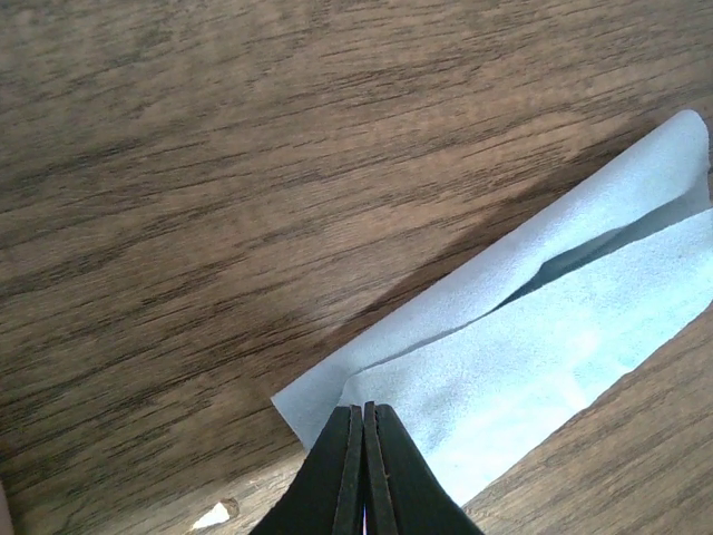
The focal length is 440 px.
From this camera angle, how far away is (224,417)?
0.098 m

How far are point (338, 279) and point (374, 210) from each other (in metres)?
0.018

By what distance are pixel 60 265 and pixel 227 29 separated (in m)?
0.059

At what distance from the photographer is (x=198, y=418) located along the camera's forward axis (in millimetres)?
96

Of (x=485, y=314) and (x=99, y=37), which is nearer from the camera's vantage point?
(x=99, y=37)

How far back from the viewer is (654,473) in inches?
5.54

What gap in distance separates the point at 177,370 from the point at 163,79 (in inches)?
2.38

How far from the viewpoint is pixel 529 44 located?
0.365ft

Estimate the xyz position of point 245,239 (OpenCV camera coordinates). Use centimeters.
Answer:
(-2.5, -0.7, 9.5)

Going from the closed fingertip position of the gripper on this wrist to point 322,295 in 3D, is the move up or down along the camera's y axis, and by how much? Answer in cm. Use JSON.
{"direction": "up", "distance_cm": 2.9}

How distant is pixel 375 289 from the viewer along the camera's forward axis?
0.106 metres

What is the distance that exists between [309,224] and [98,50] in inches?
2.09

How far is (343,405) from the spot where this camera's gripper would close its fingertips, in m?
0.008

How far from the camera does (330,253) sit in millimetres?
101

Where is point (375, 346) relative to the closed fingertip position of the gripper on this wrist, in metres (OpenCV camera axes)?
(0.003, -0.017, 0.006)

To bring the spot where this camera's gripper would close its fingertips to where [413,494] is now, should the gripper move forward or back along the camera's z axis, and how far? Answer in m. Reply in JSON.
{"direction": "back", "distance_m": 0.037}

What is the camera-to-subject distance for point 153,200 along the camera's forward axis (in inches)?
3.51

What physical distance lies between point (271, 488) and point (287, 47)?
0.330ft

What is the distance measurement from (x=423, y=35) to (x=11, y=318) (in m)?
0.107

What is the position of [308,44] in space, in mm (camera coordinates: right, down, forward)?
(-12, -50, 95)

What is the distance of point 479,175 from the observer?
11.1 centimetres

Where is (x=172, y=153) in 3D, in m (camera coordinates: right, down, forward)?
(-0.039, -0.024, 0.089)

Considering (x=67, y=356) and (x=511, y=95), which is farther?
(x=511, y=95)

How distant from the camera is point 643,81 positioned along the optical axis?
0.405 feet
